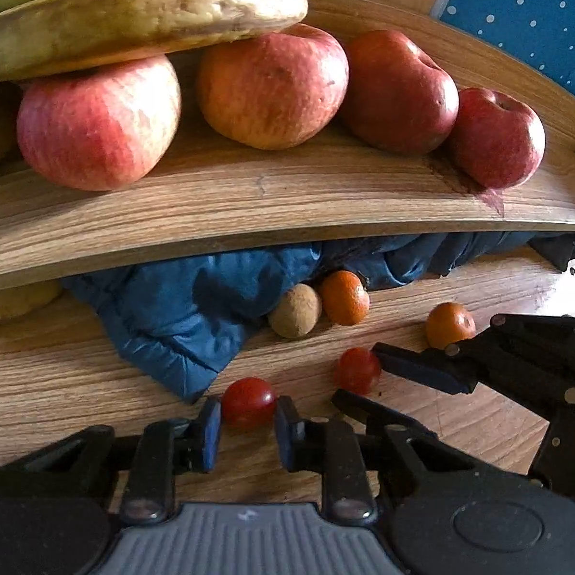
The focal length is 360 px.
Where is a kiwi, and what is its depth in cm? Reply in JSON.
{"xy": [295, 311], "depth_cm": 17.3}
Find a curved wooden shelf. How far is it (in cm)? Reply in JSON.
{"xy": [245, 212], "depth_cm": 13.8}
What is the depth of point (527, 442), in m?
0.18
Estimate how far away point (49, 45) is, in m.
0.07
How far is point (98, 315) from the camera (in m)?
0.17
